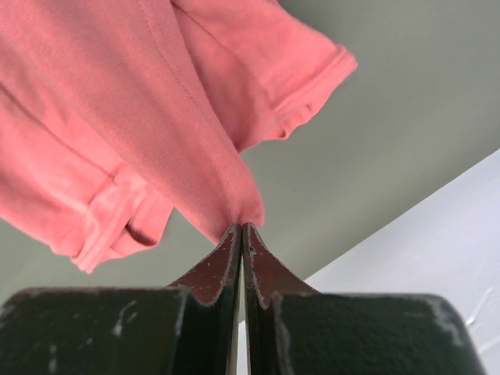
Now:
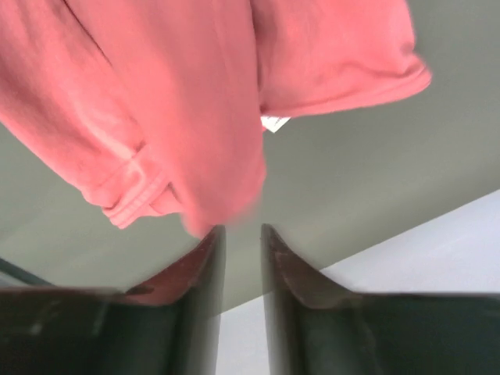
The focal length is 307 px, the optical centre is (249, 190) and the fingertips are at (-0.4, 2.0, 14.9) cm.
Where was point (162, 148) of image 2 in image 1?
[110, 197]
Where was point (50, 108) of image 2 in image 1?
[13, 179]
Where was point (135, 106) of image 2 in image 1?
[81, 169]
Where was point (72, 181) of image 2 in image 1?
[39, 238]
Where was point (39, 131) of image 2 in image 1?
[4, 200]
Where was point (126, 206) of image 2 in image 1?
[87, 253]
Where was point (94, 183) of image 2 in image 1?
[58, 237]
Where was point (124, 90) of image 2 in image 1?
[72, 157]
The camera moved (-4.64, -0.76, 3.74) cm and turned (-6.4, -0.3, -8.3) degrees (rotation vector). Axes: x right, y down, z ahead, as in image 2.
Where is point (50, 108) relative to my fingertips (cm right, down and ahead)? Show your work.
In image 1: (13, 179)
Lens distortion: small
Corrected for the turn = (13, 179) rotated by (6.4, 0.3, 8.3) degrees = (18, 110)
Disparity in x = 18 − 50 = -32 px
Pixels from centre = 18 − 249 = -231 px
Depth = (focal length × move right − pixels from centre × move ahead) / disparity = (307 × (-4.64) − (-231) × 3.74) / (-32) = (-1424.48 − (-863.94)) / (-32) = -560.54 / (-32) = 17.5 cm
Right of the camera ≈ -11.6 cm
Down from the camera ≈ -4.7 cm
From the fingertips = (right, down, depth) − fingertips = (-11.6, -4.7, 17.5) − (-0.4, 2.0, 14.9) = (-11.2, -6.7, 2.6) cm
Would the fingertips close on that exact spot? no
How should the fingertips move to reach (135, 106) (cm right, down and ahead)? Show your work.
In image 1: (81, 169)
Lens distortion: small
Corrected for the turn = (81, 169) rotated by (6.4, 0.3, 8.3) degrees = (87, 110)
Disparity in x = 87 − 135 = -48 px
Pixels from centre = 87 − 249 = -162 px
Depth = (focal length × move right − pixels from centre × move ahead) / disparity = (307 × (-4.64) − (-162) × 3.74) / (-48) = (-1424.48 − (-605.88)) / (-48) = -818.6 / (-48) = 17.1 cm
Right of the camera = (x − centre x) × depth / focal length = (135 − 249) × 17.1 / 307 = -6.3 cm
Down from the camera = (y − centre y) × depth / focal length = (106 − 190) × 17.1 / 307 = -4.7 cm
From the fingertips = (right, down, depth) − fingertips = (-6.3, -4.7, 17.1) − (-0.4, 2.0, 14.9) = (-5.9, -6.7, 2.2) cm
Would the fingertips close on that exact spot? no
